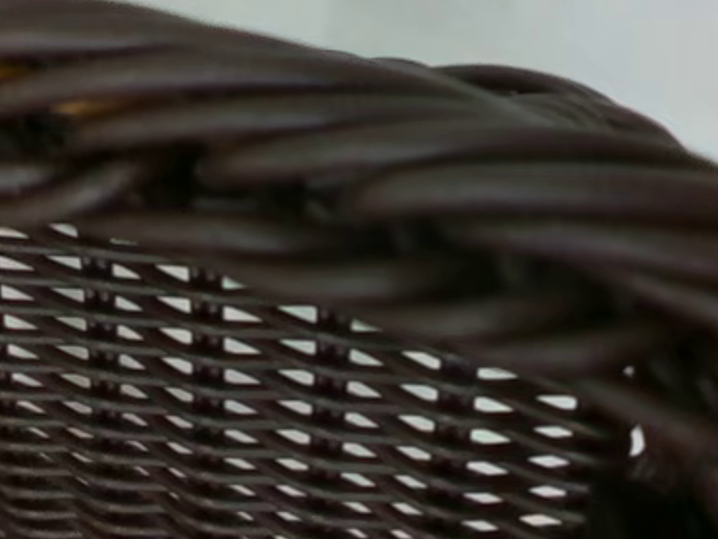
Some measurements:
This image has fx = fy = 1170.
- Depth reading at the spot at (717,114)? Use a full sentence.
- The z-distance from the camera to the spot at (717,114) is 0.32 m.
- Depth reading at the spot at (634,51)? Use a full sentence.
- The z-distance from the camera to the spot at (634,51) is 0.33 m.
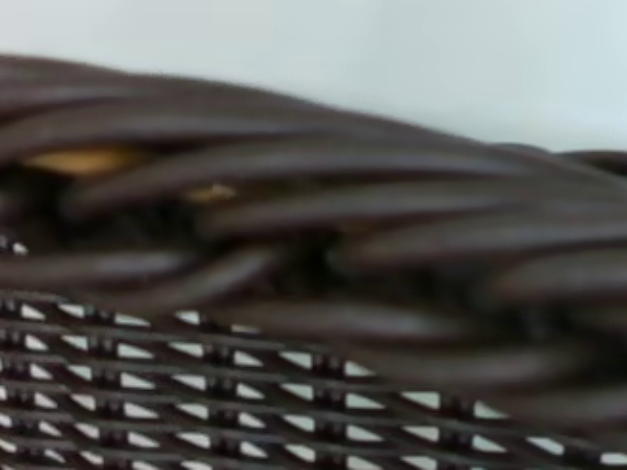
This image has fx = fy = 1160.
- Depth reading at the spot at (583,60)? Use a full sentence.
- The z-distance from the camera to the spot at (583,60) is 0.33 m.
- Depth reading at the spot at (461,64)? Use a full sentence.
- The z-distance from the camera to the spot at (461,64) is 0.35 m.
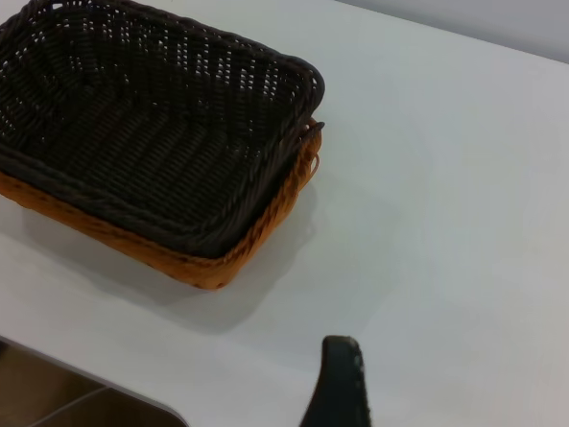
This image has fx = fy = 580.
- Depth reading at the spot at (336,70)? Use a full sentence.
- The z-distance from the camera to the spot at (336,70) is 0.67 m.
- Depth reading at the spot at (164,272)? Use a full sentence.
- The z-distance from the camera to the spot at (164,272) is 0.49 m.
